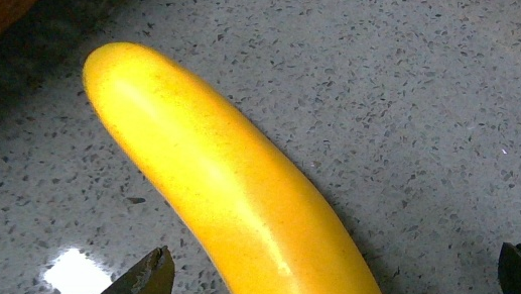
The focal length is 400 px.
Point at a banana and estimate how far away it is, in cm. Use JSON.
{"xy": [291, 266], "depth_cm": 10.8}
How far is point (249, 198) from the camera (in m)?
0.115
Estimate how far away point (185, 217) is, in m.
0.126
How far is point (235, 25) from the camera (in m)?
0.180
